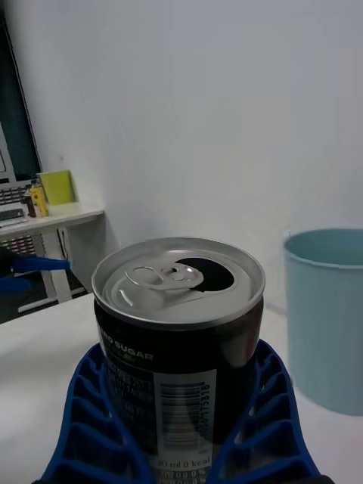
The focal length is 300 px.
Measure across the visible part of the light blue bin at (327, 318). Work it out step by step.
Real size ≈ 26.3 cm
Edges: (323, 229), (323, 407)
Apparent size = 407 - 229 = 178 px
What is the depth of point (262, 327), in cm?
62.0
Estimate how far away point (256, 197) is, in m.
0.646
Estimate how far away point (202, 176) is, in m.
0.800
